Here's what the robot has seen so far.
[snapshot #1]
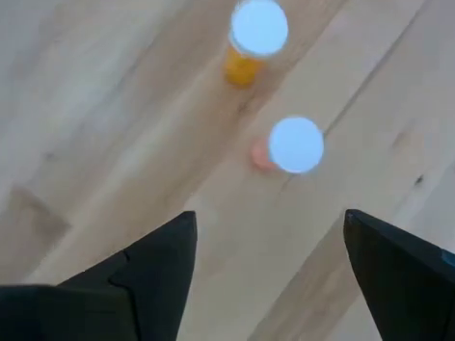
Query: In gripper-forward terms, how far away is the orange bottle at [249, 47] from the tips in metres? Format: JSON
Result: {"result_m": 0.052}
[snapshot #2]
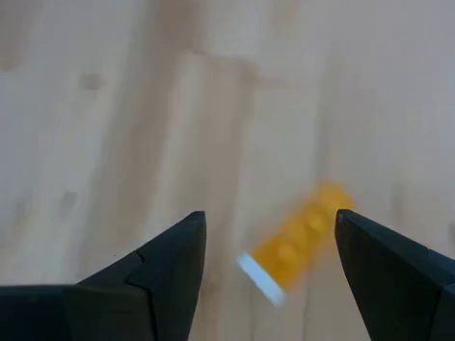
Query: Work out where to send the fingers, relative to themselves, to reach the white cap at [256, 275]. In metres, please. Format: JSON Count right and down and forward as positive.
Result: {"right_m": -0.002, "down_m": 0.051, "forward_m": 0.038}
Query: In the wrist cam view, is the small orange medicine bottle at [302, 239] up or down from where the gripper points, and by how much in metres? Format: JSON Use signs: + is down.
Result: {"down_m": 0.036}
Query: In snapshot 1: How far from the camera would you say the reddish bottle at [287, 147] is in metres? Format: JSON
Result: {"result_m": 0.141}
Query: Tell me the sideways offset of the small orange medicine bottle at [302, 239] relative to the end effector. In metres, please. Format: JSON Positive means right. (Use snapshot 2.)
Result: {"right_m": 0.022}
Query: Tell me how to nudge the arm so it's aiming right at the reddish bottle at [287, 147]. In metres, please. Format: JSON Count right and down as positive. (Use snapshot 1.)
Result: {"right_m": 0.010, "down_m": -0.017}
